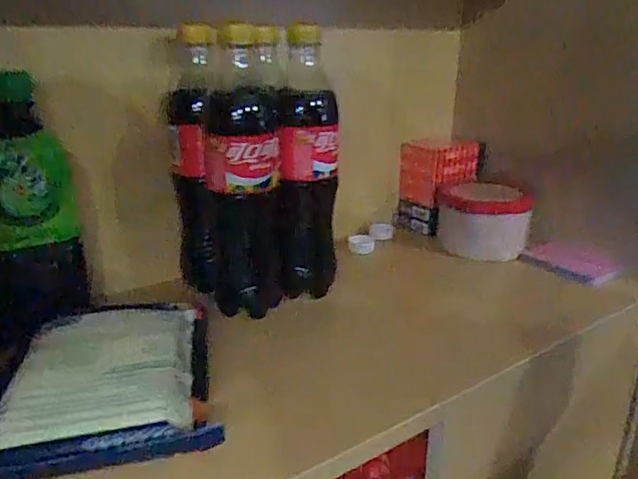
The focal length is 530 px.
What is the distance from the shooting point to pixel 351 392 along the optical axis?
516 millimetres

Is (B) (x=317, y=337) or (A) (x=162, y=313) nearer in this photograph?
(A) (x=162, y=313)

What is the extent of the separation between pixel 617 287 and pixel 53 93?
553mm

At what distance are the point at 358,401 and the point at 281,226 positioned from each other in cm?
19.1

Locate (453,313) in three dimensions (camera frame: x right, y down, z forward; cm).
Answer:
(13.8, 7.6, 54.2)

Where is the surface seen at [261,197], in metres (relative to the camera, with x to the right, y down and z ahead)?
(-0.047, -0.034, 0.431)

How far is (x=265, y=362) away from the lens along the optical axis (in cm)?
49.3

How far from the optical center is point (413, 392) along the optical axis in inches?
20.47

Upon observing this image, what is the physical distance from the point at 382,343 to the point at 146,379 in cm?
26.2

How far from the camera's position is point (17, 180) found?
15.02 inches

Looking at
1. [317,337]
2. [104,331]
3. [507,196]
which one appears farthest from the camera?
[507,196]

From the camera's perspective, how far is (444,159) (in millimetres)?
630

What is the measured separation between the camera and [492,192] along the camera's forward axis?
607mm

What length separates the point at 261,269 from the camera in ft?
1.554

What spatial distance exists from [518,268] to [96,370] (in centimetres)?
42.6

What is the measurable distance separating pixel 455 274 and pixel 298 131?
24.2 centimetres

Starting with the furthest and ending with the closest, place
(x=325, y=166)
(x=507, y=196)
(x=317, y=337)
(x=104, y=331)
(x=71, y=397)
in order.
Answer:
(x=507, y=196), (x=317, y=337), (x=325, y=166), (x=104, y=331), (x=71, y=397)

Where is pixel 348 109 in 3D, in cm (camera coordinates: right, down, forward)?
(3.5, -15.4, 62.7)

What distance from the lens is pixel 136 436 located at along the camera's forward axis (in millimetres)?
295

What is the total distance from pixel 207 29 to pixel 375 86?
0.278 metres

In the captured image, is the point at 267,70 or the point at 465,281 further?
the point at 465,281

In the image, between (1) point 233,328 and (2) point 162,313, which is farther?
(1) point 233,328

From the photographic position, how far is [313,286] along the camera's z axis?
19.79 inches
